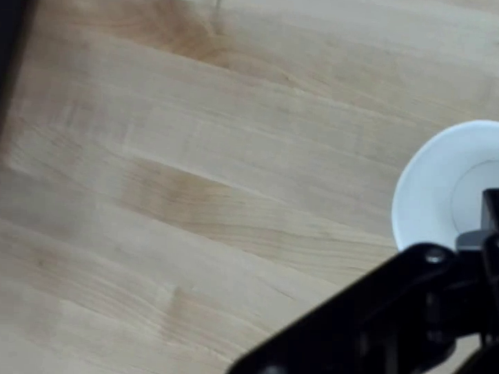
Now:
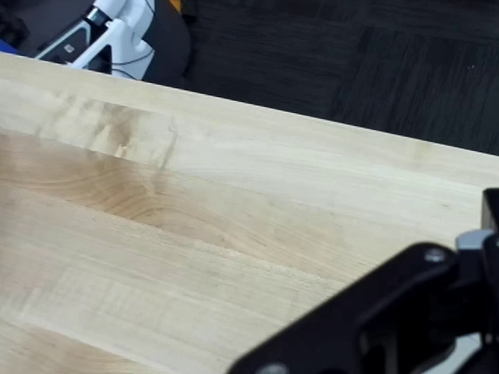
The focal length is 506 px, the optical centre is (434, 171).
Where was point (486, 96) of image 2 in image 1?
out of view
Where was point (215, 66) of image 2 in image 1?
out of view
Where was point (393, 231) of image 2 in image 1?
[448, 69]
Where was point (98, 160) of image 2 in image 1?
[154, 0]
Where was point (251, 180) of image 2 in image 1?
[306, 19]
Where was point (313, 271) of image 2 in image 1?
[374, 108]
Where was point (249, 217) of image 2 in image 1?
[309, 57]
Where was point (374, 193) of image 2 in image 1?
[427, 32]
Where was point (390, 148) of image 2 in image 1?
out of view
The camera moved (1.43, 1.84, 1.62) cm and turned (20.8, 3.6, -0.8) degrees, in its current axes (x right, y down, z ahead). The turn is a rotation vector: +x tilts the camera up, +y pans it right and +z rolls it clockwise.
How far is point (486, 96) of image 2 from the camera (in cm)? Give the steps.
Match in image 1: out of view, so can't triangulate
Estimated depth ≈ 133.7 cm
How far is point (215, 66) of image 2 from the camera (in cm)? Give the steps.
Match in image 1: out of view, so can't triangulate
Estimated depth ≈ 151.0 cm
